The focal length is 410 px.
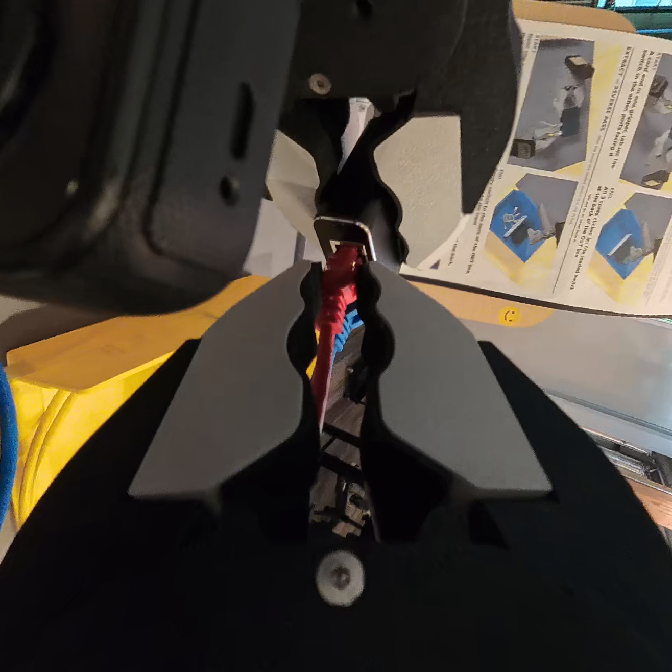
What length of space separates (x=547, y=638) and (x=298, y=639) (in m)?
0.03

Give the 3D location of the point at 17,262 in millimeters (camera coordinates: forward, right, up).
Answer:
(34, -26, 6)

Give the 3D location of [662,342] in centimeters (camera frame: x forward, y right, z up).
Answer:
(345.7, 279.2, -3.2)

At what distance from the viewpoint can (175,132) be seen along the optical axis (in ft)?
0.11

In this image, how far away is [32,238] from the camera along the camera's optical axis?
0.106 ft

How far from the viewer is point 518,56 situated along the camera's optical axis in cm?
8.8

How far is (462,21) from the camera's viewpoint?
0.08 metres

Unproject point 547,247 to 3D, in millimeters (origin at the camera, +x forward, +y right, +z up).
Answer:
(457, 244, 104)

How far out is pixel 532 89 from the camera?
0.40 metres

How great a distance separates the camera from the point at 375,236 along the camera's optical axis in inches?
5.54

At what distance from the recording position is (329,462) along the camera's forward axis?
2.81m

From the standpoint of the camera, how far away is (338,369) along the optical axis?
2.77m

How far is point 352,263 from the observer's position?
0.454ft
